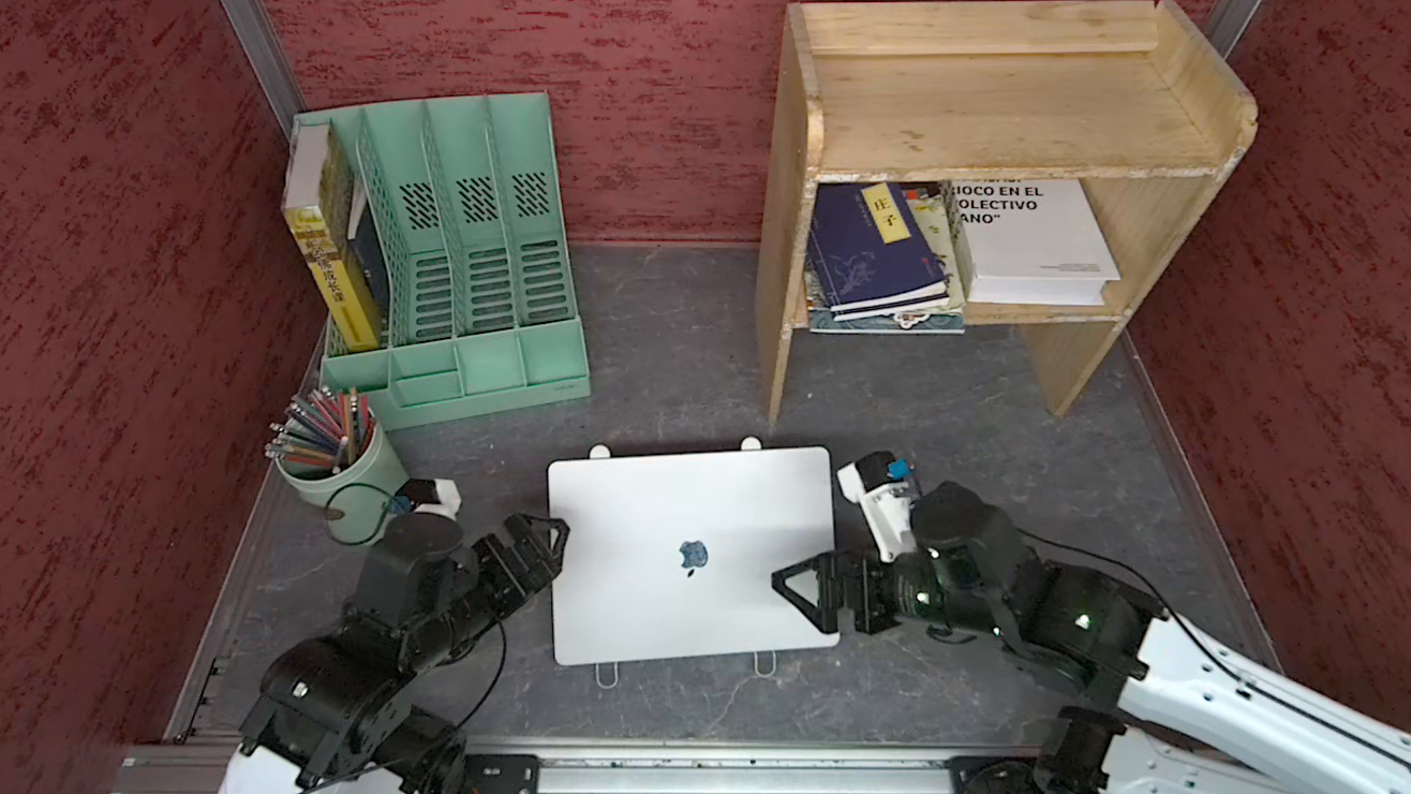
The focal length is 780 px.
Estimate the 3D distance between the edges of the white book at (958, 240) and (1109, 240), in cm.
17.4
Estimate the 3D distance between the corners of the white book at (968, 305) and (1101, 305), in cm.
15.3
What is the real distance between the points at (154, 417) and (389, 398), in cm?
24.2
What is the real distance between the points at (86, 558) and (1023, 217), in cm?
103.0
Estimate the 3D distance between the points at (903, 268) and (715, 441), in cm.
32.8
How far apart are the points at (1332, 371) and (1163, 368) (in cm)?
29.1
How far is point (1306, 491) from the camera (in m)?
0.852
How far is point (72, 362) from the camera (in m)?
0.702
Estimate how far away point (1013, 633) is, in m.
0.563
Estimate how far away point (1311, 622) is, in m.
0.847
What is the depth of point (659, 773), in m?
0.780
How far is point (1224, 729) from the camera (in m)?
0.486
